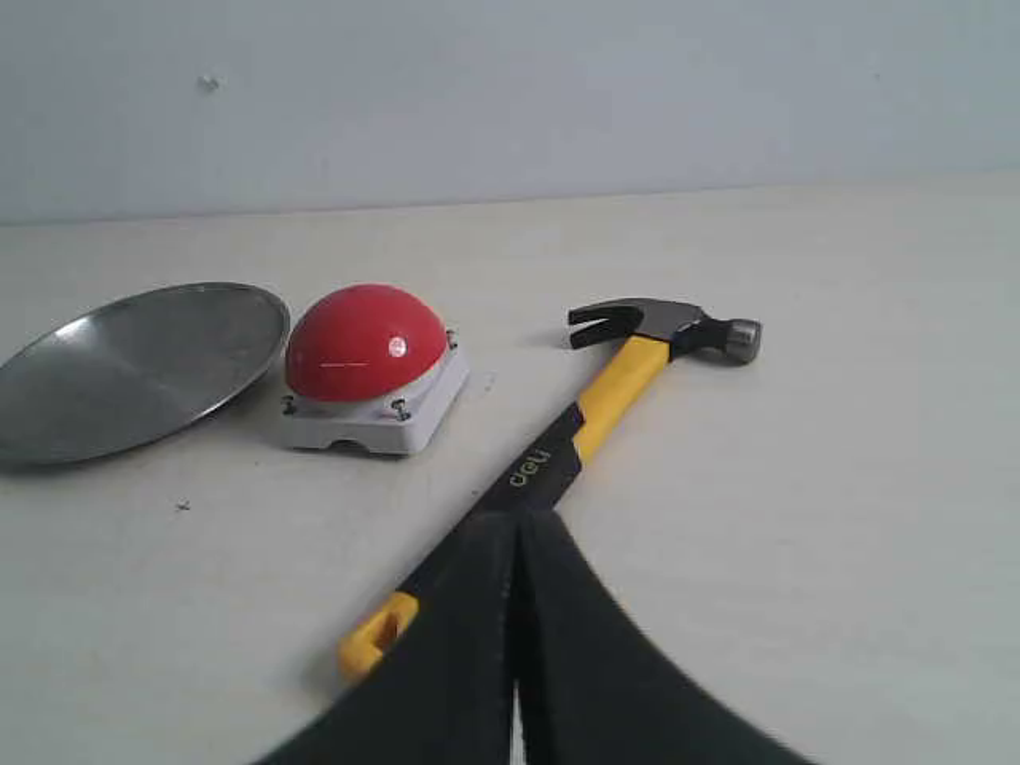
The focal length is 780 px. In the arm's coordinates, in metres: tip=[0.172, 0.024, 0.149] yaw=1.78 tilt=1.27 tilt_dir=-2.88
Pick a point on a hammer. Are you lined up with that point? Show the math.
Hammer: pixel (612, 391)
Going straight down, the gripper lands: below the image
Offset right in the image ≈ 0.033 m
Offset up in the image ≈ 0.241 m
Image right, in the arm's axes = (cos(yaw), sin(yaw)) = (cos(1.78), sin(1.78)) = (-0.208, 0.978)
Image up, in the arm's axes = (-sin(yaw), cos(yaw)) = (-0.978, -0.208)
Move = offset right · image right + offset up · image up = 0.033 · (-0.208, 0.978) + 0.241 · (-0.978, -0.208) = (-0.243, -0.018) m
Goal = tip + move = (0.172, 0.024) + (-0.243, -0.018) = (-0.071, 0.006) m
Length of the move = √((-0.243)² + (-0.018)²) = 0.244 m
Lined up (within 0.02 m)? 0.244 ≥ 0.02, so no
